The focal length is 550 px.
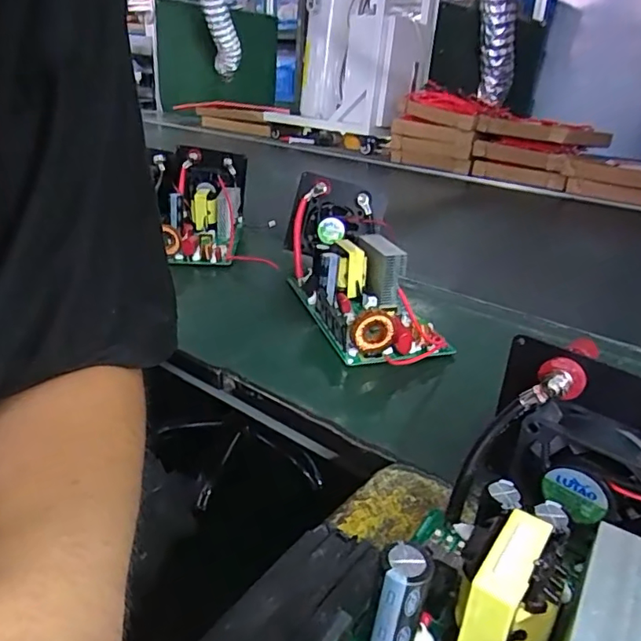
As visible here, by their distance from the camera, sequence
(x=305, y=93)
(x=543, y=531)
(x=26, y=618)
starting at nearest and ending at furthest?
(x=26, y=618), (x=543, y=531), (x=305, y=93)

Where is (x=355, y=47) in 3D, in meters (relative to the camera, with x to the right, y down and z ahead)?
(0.101, -0.786, 1.584)

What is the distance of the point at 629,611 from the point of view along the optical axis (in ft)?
0.56

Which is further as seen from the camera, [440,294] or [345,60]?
[345,60]

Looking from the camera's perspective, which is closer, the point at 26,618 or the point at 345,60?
the point at 26,618

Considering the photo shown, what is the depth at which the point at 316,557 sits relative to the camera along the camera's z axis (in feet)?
0.81

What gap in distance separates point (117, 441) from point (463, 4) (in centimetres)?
186.8

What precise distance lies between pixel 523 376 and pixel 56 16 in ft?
0.78

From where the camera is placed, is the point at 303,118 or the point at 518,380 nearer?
the point at 518,380

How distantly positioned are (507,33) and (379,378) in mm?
1685

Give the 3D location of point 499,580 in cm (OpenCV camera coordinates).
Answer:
(5.9, 8.5, 17.9)

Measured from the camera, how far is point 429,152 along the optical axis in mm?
1408

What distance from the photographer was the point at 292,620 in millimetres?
222

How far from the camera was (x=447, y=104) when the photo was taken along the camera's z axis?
149.3 cm

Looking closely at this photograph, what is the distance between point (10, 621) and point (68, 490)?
67 millimetres

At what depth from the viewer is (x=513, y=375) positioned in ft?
0.87

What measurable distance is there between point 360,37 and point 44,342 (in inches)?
61.38

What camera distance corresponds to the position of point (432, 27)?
1.63 metres

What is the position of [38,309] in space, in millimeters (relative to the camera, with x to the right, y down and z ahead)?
(-126, -5, 247)

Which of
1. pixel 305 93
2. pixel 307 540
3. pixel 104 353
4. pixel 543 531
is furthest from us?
pixel 305 93

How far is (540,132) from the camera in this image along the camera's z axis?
50.47 inches

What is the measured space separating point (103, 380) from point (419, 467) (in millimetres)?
181

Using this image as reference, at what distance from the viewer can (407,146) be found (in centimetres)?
146.6
